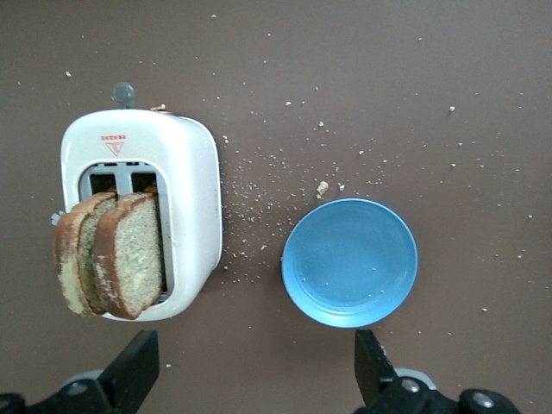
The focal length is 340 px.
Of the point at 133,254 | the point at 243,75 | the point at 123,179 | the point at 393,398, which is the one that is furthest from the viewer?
the point at 243,75

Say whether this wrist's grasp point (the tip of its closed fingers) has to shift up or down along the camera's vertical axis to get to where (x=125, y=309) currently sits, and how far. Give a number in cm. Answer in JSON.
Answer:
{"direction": "down", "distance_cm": 2.2}

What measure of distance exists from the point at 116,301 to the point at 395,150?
0.398 metres

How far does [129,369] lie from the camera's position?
0.397 ft

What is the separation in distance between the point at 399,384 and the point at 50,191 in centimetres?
54.0

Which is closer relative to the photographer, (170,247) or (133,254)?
(133,254)

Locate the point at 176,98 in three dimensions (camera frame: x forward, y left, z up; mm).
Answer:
(464, 143, 156)

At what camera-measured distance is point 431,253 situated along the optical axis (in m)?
0.507

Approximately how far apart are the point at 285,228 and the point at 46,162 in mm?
360

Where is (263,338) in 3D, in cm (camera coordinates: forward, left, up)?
(53.3, 2.4, -20.4)

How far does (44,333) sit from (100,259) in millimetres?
387

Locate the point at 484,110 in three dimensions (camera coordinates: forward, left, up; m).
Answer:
(0.468, -0.290, 0.141)

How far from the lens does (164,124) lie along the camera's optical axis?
1.061ft

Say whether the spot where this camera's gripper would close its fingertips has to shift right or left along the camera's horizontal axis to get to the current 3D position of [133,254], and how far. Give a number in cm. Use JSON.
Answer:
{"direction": "left", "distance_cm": 11.9}

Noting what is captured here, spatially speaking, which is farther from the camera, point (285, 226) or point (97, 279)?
point (285, 226)

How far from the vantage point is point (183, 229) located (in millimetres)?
337

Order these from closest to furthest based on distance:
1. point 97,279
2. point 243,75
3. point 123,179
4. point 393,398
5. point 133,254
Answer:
point 393,398
point 97,279
point 133,254
point 123,179
point 243,75

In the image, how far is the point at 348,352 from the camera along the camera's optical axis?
538 millimetres

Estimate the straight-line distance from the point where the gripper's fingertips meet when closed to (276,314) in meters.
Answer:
0.375

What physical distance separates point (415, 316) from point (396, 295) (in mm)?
64

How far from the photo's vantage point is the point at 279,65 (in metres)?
0.456

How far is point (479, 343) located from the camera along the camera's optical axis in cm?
53.6

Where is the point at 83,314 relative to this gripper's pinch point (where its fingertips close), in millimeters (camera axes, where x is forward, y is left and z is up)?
(123, 159, -28)

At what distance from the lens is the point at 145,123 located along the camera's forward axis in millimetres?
316

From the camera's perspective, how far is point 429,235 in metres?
0.502

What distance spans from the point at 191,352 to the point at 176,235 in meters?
0.290
